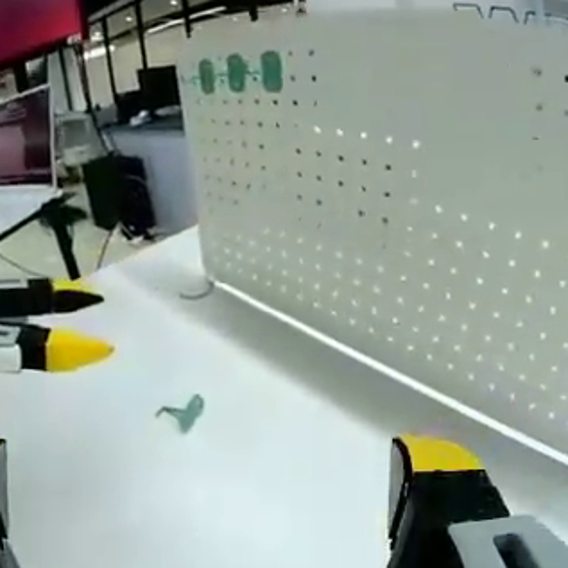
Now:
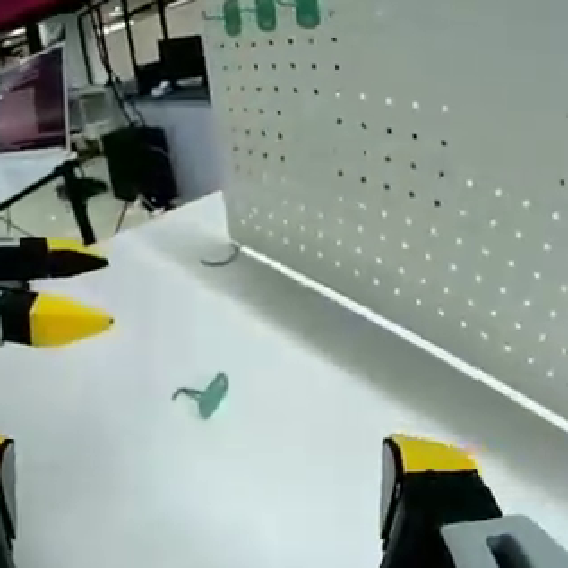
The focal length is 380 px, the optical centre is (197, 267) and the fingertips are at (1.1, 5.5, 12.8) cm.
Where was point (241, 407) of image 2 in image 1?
[216, 425]
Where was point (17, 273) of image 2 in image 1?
[27, 313]
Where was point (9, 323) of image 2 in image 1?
[28, 353]
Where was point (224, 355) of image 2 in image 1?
[201, 379]
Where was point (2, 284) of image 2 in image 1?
[16, 320]
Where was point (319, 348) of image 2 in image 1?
[286, 372]
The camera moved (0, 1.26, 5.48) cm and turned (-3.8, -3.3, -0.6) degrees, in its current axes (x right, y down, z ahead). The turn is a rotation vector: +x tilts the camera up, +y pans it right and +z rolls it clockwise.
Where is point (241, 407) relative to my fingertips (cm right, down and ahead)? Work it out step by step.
In image 1: (216, 425)
Lens distortion: too large to triangulate
Depth by eye ≈ 31.5 cm
Right of the camera ≈ 3.8 cm
Down from the camera ≈ 12.3 cm
From the fingertips = (right, down, depth) - fingertips = (3.8, 12.3, 31.5) - (1.1, 5.5, 12.8) = (2.7, 6.8, 18.7) cm
If I closed now, would that point be between the fingertips? no
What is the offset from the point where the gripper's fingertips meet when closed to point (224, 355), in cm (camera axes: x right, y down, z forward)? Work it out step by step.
In image 1: (201, 379)
Lens distortion: small
With the camera's turn undone = (201, 379) rotated by (3.8, 3.3, 0.6) degrees = (222, 352)
Disparity in y = 352 - 355 = -3 px, too small to triangulate
Depth by eye ≈ 37.3 cm
Right of the camera ≈ 2.7 cm
Down from the camera ≈ 8.9 cm
From the fingertips = (right, down, depth) - fingertips = (2.7, 8.9, 37.3) - (1.1, 5.5, 12.8) = (1.6, 3.4, 24.5) cm
If I closed now, would that point be between the fingertips? no
